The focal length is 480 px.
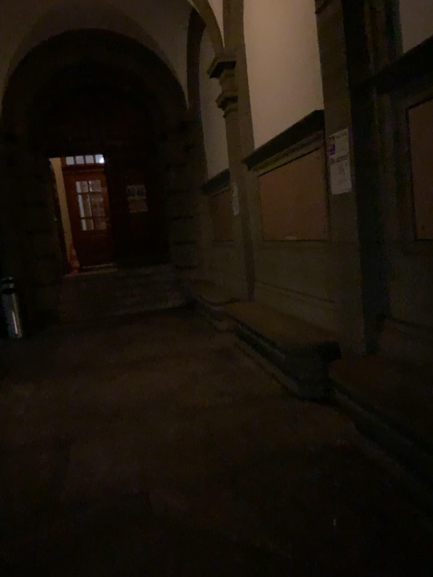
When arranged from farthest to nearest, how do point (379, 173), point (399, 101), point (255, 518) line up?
point (379, 173), point (399, 101), point (255, 518)

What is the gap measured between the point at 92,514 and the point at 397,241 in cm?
239

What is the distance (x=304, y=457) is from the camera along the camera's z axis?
2.93 metres

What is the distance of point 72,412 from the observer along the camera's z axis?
4.18 meters

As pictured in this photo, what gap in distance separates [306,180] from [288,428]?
2.22 m

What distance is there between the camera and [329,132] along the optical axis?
3.41 metres

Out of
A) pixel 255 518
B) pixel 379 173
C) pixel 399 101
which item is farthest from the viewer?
pixel 379 173

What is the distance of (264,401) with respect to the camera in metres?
3.94

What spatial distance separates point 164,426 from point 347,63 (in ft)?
9.35

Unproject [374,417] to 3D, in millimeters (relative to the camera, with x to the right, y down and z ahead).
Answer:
(864, 733, 2621)

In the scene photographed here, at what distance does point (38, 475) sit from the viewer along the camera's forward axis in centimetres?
310

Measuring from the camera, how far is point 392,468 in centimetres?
266

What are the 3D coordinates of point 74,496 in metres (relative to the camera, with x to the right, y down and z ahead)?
(-0.82, 1.24, 2.79)

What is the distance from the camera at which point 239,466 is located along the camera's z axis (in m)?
2.91

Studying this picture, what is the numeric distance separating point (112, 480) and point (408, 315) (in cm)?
207

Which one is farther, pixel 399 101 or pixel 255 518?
pixel 399 101

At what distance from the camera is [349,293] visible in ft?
12.0

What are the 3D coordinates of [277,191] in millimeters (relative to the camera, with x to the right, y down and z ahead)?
(626, -916, 4875)

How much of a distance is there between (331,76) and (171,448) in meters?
2.75

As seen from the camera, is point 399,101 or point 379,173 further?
point 379,173

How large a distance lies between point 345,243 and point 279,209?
4.55ft

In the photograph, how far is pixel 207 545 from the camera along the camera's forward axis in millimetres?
2217
